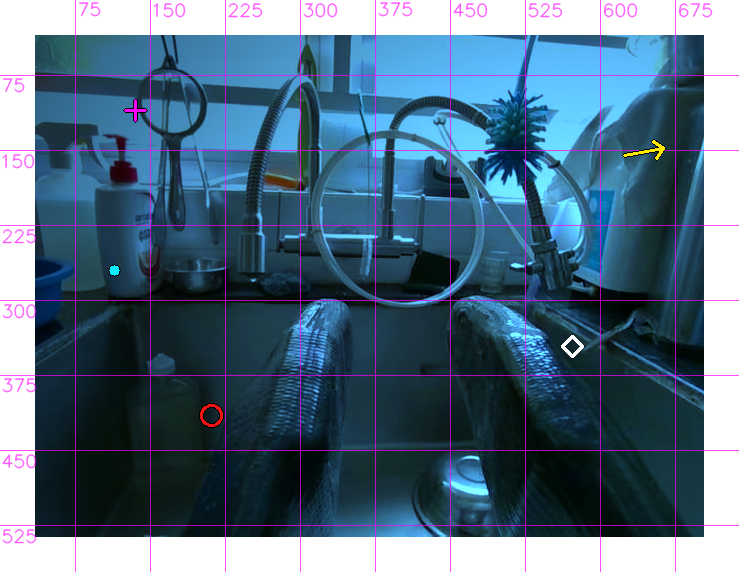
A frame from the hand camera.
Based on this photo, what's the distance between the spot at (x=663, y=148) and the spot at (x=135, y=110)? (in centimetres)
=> Looks like 63.8 centimeters.
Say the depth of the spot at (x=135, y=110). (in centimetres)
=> Around 53.9 centimeters.
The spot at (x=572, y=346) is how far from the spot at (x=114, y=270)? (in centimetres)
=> Roughly 54.4 centimeters.
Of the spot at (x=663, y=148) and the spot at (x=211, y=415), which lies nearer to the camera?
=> It looks like the spot at (x=663, y=148) is nearer.
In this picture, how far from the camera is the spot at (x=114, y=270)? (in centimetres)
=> Depth: 49.0 centimeters.
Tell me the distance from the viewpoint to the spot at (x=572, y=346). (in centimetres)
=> Looks like 47.6 centimeters.
